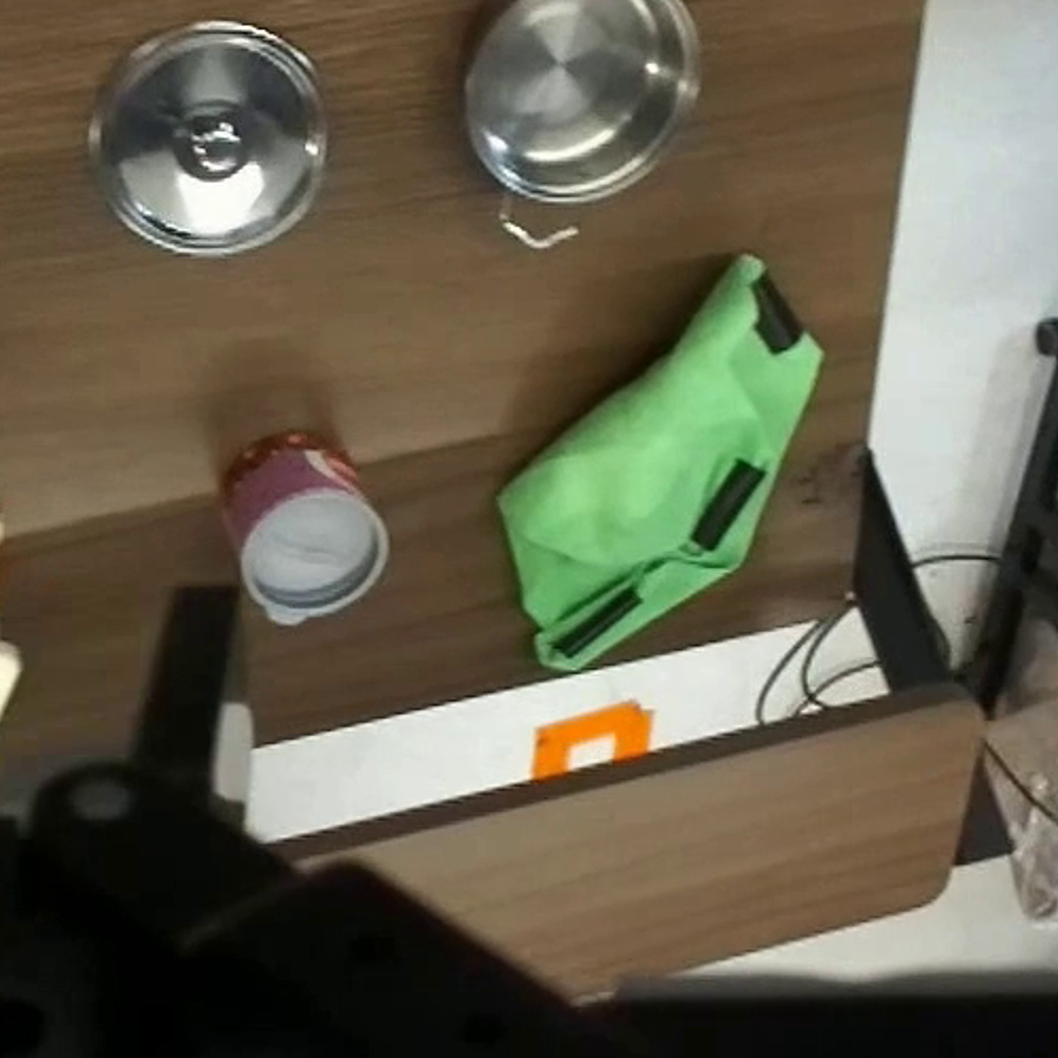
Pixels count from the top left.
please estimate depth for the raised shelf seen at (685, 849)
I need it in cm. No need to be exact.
90 centimeters

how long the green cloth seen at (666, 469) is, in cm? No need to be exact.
20 centimeters

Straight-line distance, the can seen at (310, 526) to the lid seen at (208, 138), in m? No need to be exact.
0.18 meters

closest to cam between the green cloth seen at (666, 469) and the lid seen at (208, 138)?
The lid

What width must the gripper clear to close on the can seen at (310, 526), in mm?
64 millimeters

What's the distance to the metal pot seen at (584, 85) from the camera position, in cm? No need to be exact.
66 centimeters

